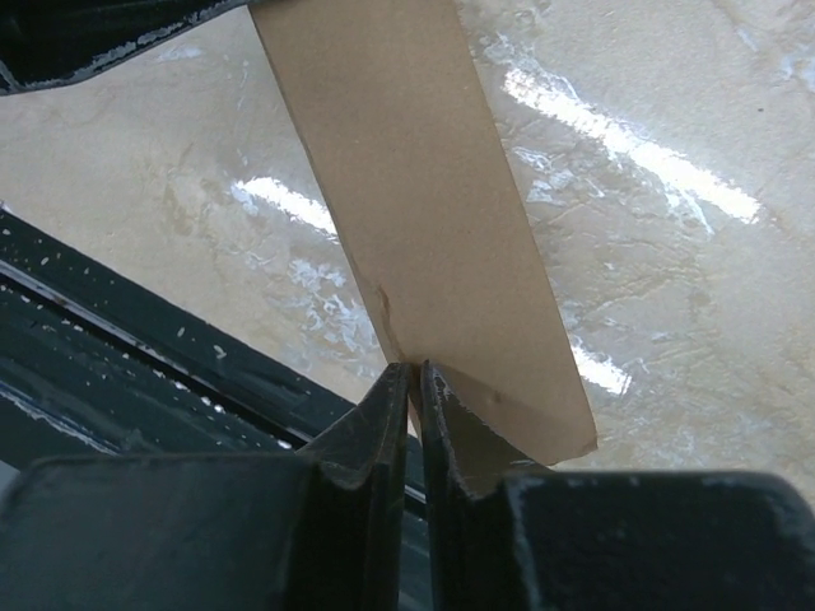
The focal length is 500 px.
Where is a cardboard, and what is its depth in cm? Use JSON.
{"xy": [377, 79], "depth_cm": 14.7}
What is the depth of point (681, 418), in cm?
23.9
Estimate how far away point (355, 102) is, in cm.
14.8
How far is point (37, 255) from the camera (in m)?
0.276
